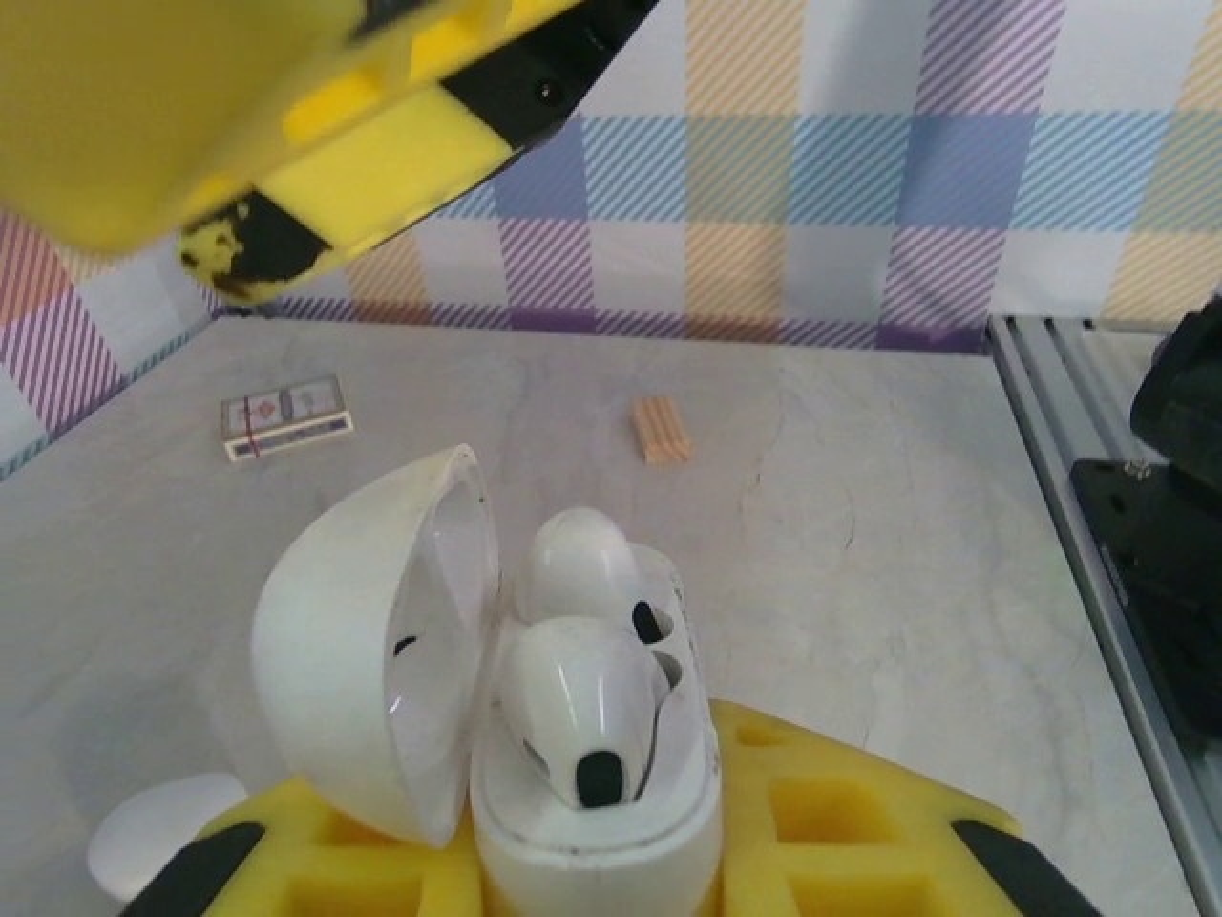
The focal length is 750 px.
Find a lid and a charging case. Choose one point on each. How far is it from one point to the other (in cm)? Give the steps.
Lid: pixel (373, 640), depth ≈ 5.1 cm
Charging case: pixel (596, 826), depth ≈ 5.2 cm
Gap across the image ≈ 2.0 cm
Depth gap = 5.2 - 5.1 = 0.1 cm
Distance = √(gap across the image² + depth gap²) = √(2.0² + 0.1²) = 2.0 cm
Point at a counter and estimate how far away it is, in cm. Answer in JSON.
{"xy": [860, 497], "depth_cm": 46.6}
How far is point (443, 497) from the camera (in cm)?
7.1
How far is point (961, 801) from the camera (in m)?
0.063
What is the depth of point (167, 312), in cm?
71.7
